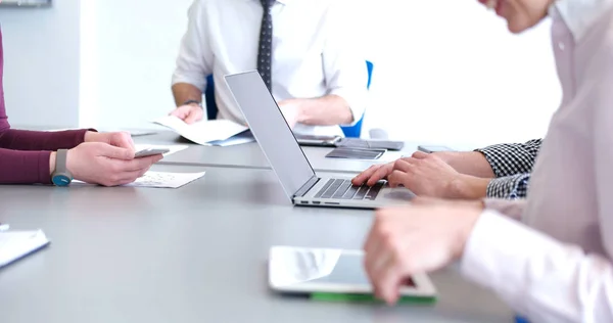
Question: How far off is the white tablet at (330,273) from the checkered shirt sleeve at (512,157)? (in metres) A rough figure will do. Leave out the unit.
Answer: 0.7

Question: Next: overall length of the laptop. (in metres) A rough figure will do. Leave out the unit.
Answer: 0.3

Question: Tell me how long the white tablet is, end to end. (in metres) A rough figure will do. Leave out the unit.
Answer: 0.2

